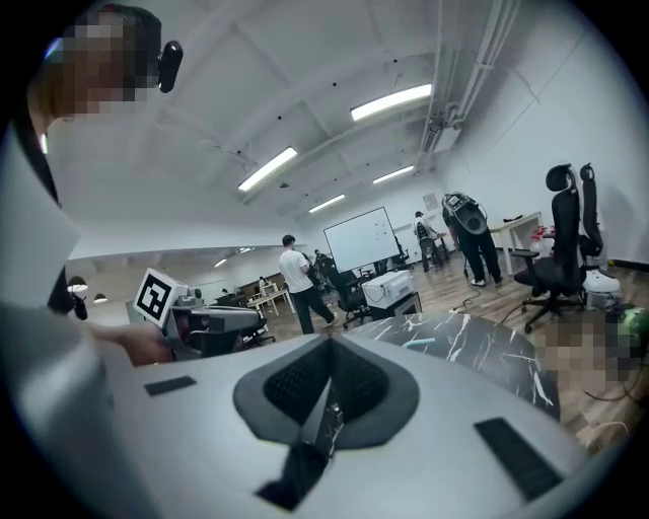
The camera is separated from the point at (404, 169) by 3.66 metres.
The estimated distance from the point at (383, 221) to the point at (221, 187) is 3.71 metres.
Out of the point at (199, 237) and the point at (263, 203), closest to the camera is the point at (199, 237).
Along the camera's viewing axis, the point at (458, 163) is 2.99 metres out.
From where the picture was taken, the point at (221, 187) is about 3.03 metres away.
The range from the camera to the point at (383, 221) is 2.59 metres.
